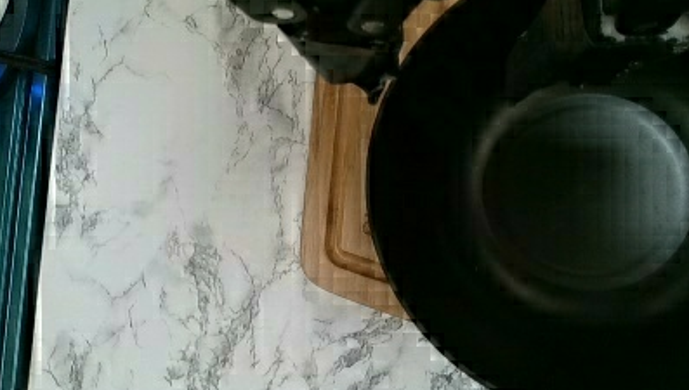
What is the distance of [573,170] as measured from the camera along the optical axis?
0.254 metres

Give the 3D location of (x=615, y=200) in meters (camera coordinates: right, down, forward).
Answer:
(0.125, 0.002, 0.247)

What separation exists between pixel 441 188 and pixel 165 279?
200 mm

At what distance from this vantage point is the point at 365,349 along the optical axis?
302 mm

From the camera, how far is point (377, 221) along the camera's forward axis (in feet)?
0.716

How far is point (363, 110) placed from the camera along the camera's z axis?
29.4 centimetres

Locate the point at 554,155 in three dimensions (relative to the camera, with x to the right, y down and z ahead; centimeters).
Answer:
(10.1, -1.9, 25.7)

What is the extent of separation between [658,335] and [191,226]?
0.872 ft

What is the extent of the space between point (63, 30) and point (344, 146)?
258 millimetres

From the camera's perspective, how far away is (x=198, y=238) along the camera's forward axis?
348mm

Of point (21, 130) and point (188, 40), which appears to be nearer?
point (188, 40)

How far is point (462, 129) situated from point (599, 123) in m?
0.063

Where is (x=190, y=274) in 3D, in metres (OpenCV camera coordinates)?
(-0.100, 0.052, 0.349)

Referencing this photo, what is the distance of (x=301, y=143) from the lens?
0.325 meters

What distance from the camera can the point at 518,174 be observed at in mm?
262

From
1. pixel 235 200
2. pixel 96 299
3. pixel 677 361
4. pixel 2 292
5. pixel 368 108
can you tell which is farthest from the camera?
pixel 2 292

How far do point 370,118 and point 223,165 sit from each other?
0.355 feet

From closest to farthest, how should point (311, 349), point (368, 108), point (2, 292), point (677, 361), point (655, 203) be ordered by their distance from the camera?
1. point (677, 361)
2. point (655, 203)
3. point (368, 108)
4. point (311, 349)
5. point (2, 292)

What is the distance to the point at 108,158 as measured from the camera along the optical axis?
380 mm

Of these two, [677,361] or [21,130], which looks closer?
[677,361]

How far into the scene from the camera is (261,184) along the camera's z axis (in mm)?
333

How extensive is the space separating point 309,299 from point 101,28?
25.1cm
